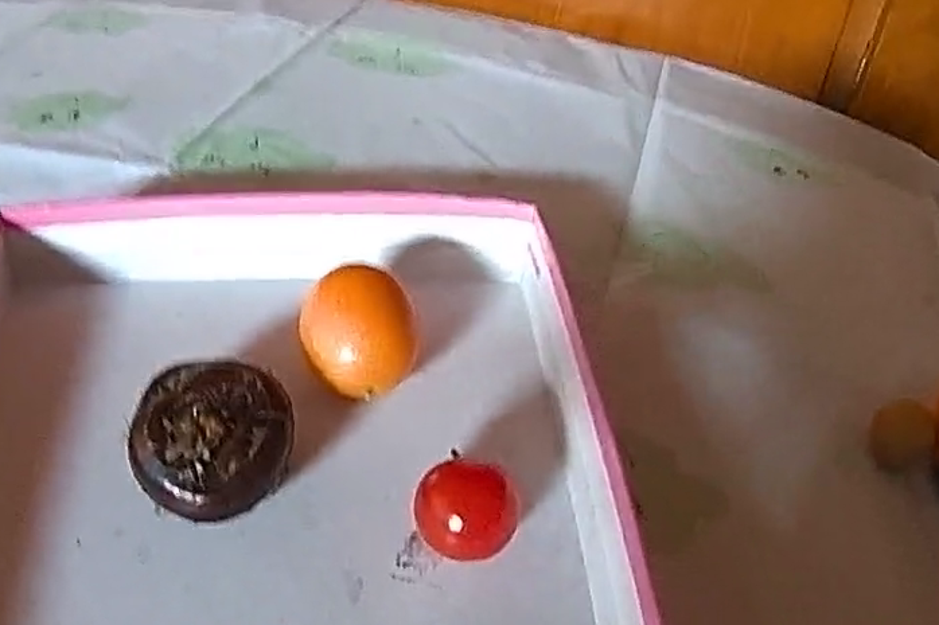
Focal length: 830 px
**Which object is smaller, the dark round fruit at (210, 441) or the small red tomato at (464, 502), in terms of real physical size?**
The small red tomato.

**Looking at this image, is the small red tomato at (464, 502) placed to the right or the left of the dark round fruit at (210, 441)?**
Right.

